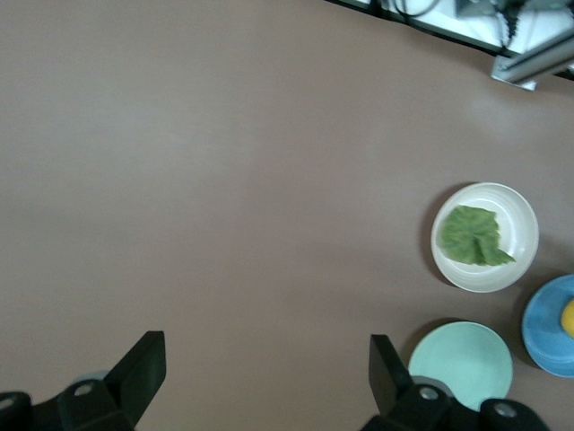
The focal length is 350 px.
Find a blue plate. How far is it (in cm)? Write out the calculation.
Position in the image: (549, 345)
Edges: (547, 283), (547, 371)
Apparent size = 371 - 283 = 88 px
Actual size ≈ 16.8 cm
Depth = focal length * actual size / apparent size = 350 * 16.8 / 88 = 66.8 cm
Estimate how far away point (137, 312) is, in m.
0.613
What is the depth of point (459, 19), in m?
0.607
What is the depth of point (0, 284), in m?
0.593
